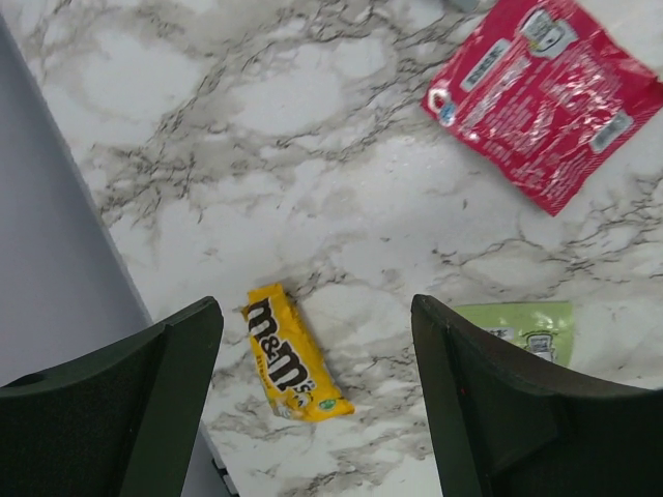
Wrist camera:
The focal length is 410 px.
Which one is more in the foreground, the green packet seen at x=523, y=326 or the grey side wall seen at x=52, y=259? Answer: the green packet
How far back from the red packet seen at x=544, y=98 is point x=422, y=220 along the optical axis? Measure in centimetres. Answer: ~4.6cm
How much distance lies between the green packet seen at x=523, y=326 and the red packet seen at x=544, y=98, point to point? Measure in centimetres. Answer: ~13.5cm
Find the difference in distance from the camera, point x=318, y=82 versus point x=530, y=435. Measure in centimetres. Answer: ~20.0cm
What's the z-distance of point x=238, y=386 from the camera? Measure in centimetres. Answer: ~34.2cm
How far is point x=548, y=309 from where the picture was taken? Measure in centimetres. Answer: ~25.2cm
